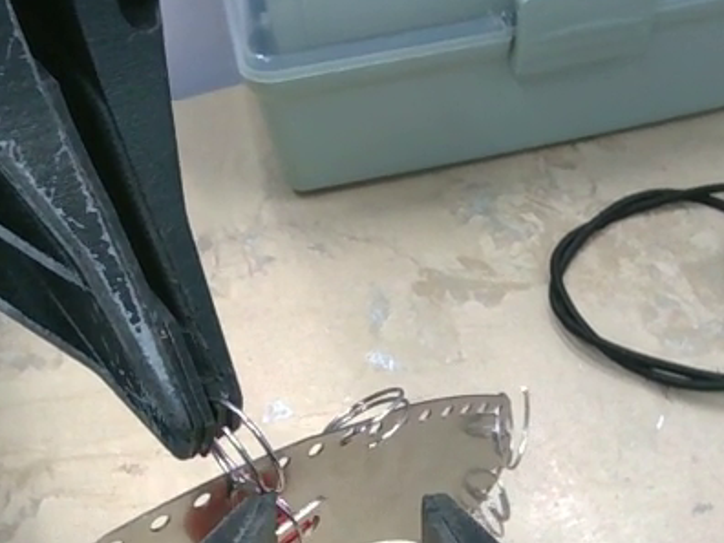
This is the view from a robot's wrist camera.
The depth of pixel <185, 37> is 67.7 centimeters.
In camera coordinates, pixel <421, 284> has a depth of 51.6 centimeters.
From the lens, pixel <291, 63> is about 49.6 centimeters away.
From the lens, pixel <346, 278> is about 52.5 centimeters away.
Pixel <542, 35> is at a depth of 50.1 centimeters.
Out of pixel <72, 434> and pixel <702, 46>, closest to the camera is pixel <72, 434>.
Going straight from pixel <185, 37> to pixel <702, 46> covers 39.9 centimeters.
